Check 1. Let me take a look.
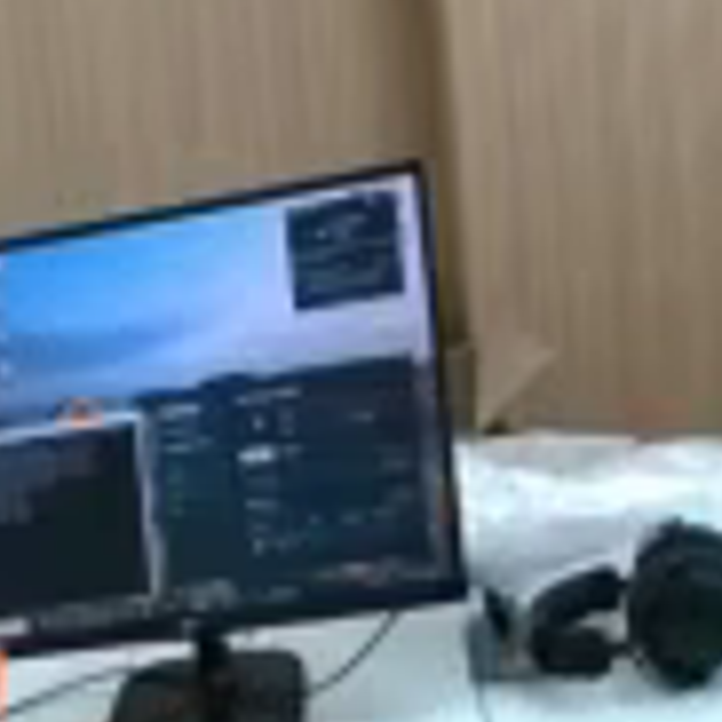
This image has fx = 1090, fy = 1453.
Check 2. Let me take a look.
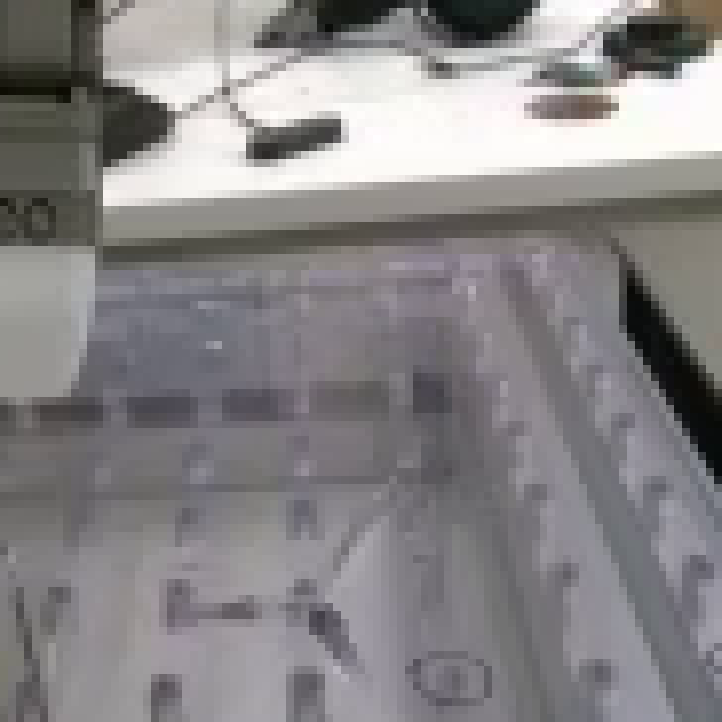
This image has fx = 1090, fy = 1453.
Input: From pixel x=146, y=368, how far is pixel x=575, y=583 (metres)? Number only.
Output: 0.135
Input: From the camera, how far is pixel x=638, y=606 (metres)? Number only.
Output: 0.214
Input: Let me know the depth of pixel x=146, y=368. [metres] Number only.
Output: 0.304
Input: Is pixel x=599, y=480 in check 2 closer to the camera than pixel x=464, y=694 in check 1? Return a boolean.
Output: True
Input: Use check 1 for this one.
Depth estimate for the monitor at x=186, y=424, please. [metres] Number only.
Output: 1.076
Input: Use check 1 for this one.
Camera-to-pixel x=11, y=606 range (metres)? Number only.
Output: 1.081
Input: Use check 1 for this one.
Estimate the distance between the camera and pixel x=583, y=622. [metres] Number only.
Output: 1.163
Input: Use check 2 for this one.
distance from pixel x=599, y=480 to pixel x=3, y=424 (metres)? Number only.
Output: 0.148
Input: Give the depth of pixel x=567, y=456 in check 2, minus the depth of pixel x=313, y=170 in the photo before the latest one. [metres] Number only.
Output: -2.553
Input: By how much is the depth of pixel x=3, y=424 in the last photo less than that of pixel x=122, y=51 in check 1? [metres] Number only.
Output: 2.414
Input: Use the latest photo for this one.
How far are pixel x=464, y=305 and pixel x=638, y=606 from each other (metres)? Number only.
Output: 0.124
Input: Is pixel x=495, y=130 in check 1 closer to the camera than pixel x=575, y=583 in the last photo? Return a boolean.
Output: False
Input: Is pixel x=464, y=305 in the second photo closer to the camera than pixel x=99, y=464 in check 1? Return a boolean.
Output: True
